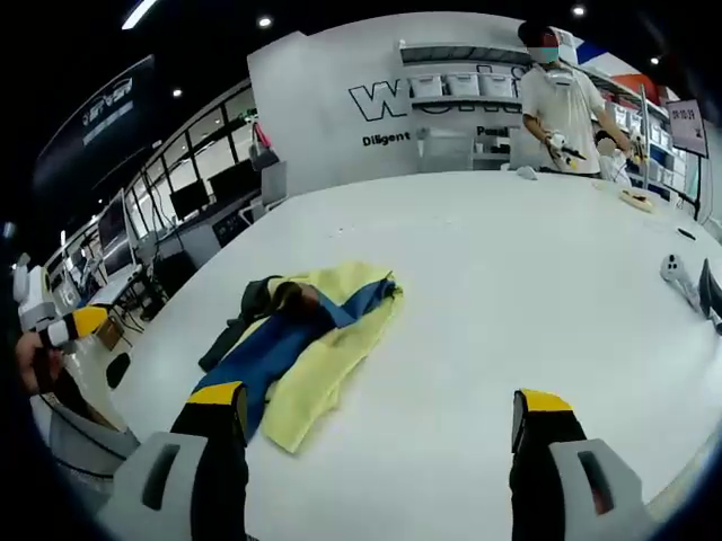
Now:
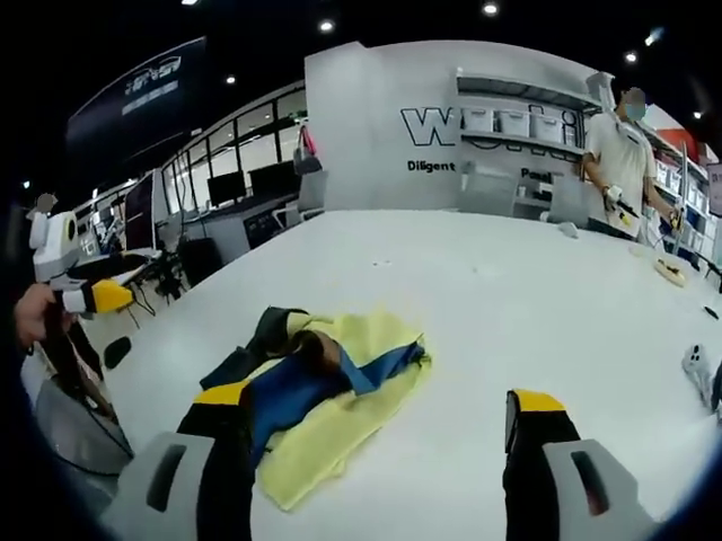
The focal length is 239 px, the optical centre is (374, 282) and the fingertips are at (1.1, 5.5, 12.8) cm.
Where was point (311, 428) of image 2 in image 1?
[303, 371]
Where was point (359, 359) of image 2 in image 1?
[337, 299]
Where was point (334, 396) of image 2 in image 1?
[319, 337]
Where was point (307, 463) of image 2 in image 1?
[303, 403]
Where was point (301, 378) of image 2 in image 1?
[288, 327]
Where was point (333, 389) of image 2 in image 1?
[318, 331]
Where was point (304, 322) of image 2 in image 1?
[283, 284]
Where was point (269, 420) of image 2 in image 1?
[263, 371]
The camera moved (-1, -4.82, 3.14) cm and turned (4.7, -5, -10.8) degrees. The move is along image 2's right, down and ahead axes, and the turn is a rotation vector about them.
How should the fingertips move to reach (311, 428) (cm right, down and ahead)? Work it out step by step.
Match in image 1: (303, 371)
Lens distortion: too large to triangulate
Estimated depth ≈ 20.1 cm
Right of the camera ≈ -6.3 cm
Down from the camera ≈ 14.7 cm
Offset = (right, down, depth) - fingertips = (-6.3, 14.7, 20.1) - (1.1, 5.5, 12.8) = (-7.4, 9.2, 7.3) cm
Would the fingertips close on that exact spot? no
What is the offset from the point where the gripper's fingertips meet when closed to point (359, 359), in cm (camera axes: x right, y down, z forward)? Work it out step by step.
Match in image 1: (337, 299)
Lens distortion: small
Without the rotation = (337, 299) rotated by (-4.7, 5, 10.8) degrees = (353, 313)
Shift in y = 313 - 359 = -46 px
Pixels from centre = 313 - 282 = 31 px
Depth = (focal length * move down - pixels from centre * move ahead) / shift = (239 * (-4.82) - 31 * 3.14) / (-46) = (-1151.98 - 97.34) / (-46) = -1249.32 / (-46) = 27.2 cm
Right of the camera ≈ -1.9 cm
Down from the camera ≈ 9.2 cm
Offset = (right, down, depth) - fingertips = (-1.9, 9.2, 27.2) - (1.1, 5.5, 12.8) = (-3.0, 3.7, 14.4) cm
Would the fingertips close on that exact spot? no
